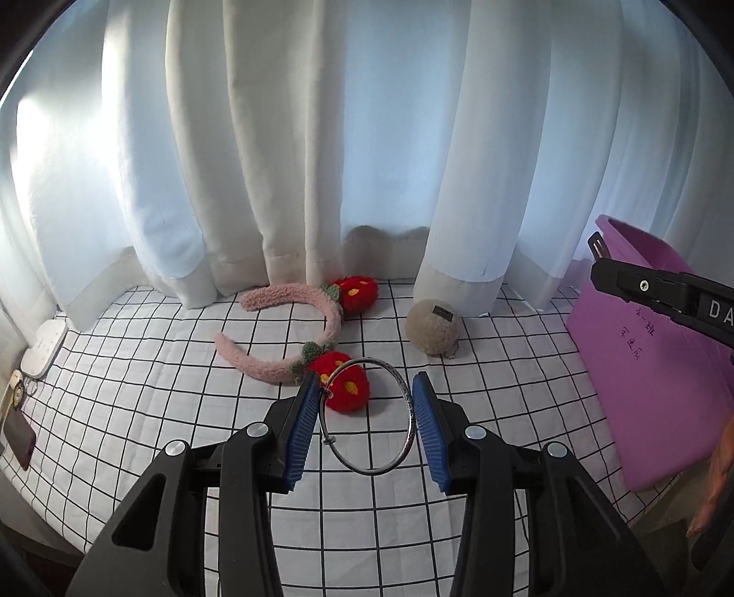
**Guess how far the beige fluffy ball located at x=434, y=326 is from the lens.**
12.4 in

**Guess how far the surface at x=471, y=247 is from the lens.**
12.0 in

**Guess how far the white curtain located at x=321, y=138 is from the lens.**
9.4 in

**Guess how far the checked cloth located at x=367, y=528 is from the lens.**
7.5 in

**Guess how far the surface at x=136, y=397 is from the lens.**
10.1 in

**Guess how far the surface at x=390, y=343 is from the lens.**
13.7 in

